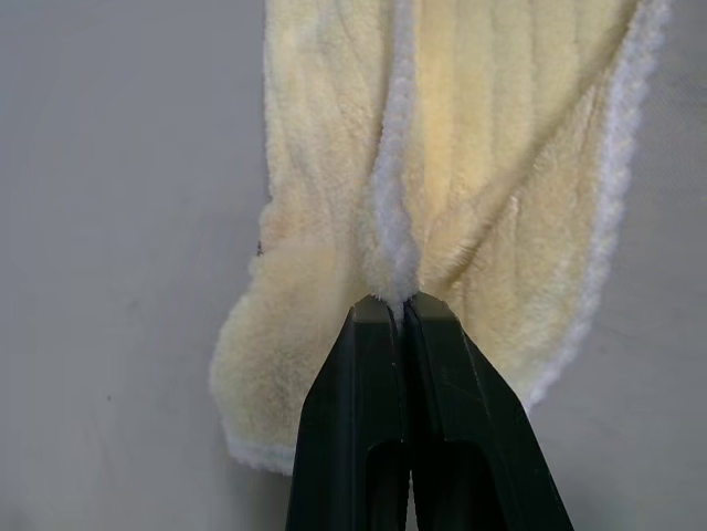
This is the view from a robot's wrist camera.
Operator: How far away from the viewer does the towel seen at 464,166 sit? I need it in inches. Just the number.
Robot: 4.7
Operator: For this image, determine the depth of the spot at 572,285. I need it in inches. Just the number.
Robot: 4.1
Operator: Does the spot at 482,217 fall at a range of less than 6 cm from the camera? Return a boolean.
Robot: false
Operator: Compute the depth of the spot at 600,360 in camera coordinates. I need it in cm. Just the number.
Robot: 11.0
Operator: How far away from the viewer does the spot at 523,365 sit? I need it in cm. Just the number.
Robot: 10.3
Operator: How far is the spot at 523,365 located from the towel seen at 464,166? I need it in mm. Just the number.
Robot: 54
